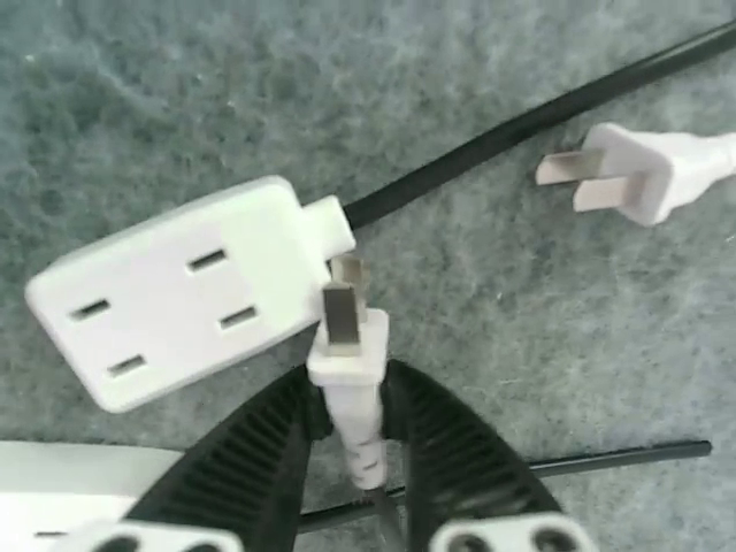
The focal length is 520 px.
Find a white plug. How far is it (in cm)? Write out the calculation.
Location: (645, 175)
Edge pixels: (632, 218), (639, 133)
Size in the image = sqrt((639 - 632)^2 + (218 - 133)^2) = 85 px
Actual size: about 1.7 cm
Distance = focal length * actual size / size in the image = 520 * 1.7 / 85 = 10.4 cm
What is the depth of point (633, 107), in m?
0.119
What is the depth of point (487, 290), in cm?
12.8
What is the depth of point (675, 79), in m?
0.118
